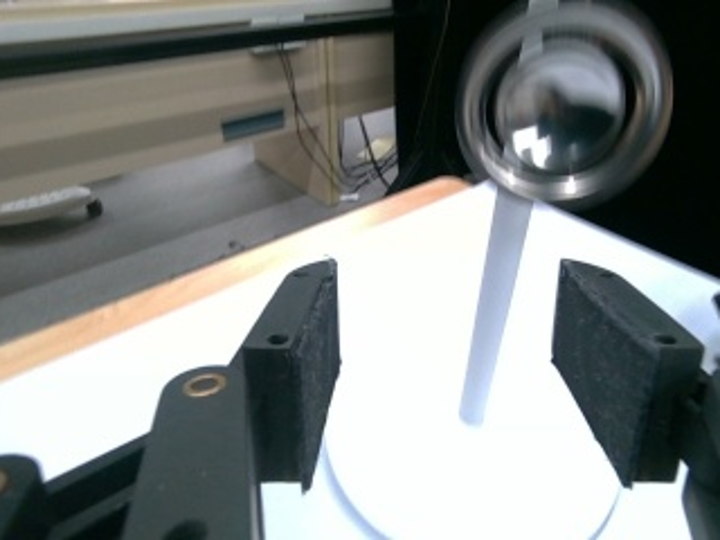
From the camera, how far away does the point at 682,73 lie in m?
0.987

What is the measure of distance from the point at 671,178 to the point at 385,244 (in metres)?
0.902

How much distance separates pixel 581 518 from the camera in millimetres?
286

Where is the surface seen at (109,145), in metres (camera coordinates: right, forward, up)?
(-0.671, 1.360, 0.336)

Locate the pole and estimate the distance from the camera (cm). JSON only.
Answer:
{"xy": [491, 304], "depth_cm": 28.5}

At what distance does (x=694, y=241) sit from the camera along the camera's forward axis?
110.0 cm

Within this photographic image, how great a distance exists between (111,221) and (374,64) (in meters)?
1.111

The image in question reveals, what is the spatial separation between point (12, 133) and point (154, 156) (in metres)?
0.323

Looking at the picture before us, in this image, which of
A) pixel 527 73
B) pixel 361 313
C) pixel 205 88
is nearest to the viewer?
pixel 527 73

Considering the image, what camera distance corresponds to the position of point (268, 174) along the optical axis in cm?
215.3

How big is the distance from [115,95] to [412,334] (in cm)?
123.3

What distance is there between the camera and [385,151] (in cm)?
216.5

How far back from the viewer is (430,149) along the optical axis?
1449 mm

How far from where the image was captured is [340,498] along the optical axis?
0.309m

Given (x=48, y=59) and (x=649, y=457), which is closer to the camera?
(x=649, y=457)

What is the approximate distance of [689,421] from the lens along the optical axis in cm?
6.6

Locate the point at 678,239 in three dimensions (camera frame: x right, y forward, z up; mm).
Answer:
(774, 1126, 74)

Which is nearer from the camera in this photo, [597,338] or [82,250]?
[597,338]
